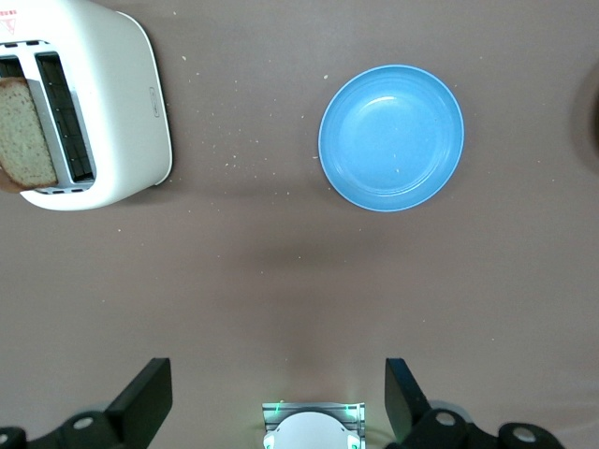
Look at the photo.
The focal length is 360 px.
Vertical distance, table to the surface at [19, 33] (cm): 16.5
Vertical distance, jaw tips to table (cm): 40.6
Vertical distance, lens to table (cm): 53.9
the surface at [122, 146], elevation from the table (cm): 14.3
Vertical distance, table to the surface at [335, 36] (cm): 0.0
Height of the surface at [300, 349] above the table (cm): 0.0
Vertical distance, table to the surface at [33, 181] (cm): 19.3
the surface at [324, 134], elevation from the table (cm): 2.0
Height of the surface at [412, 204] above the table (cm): 2.2
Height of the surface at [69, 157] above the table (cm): 15.5
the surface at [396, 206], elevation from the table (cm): 2.0
